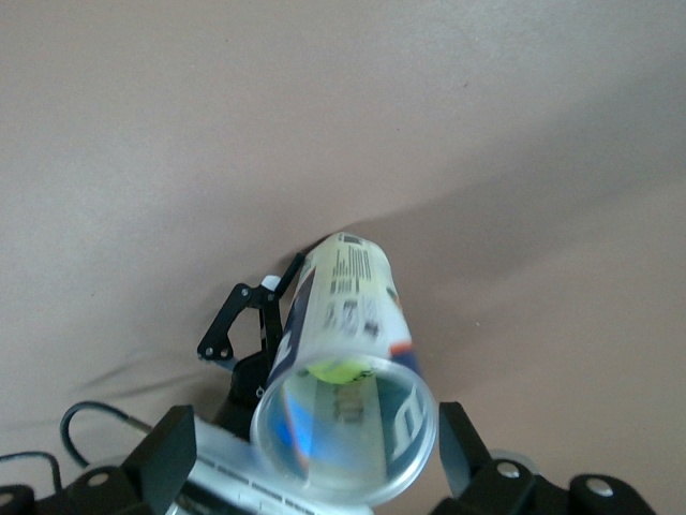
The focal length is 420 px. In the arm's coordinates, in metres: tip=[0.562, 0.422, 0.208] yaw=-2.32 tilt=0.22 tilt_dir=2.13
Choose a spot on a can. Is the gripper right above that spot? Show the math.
Can: pixel (344, 426)
Spot straight below the gripper: (325, 365)
Gap right in the image ≈ 0.009 m
Gap up in the image ≈ -0.030 m
Image right, in the arm's axes = (cos(yaw), sin(yaw)) = (cos(-2.32), sin(-2.32)) = (-0.681, -0.732)
Image up, in the arm's axes = (-sin(yaw), cos(yaw)) = (0.732, -0.681)
Move = gap right * image right + gap up * image up = 0.009 * (-0.681, -0.732) + (-0.030) * (0.732, -0.681) = (-0.028, 0.014) m
New position = tip + move = (0.562, 0.422) + (-0.028, 0.014) = (0.534, 0.436) m
Distance to move = sqrt((-0.028)^2 + 0.014^2) = 0.031 m
Lined up (within 0.02 m)? 0.031 >= 0.02, so no
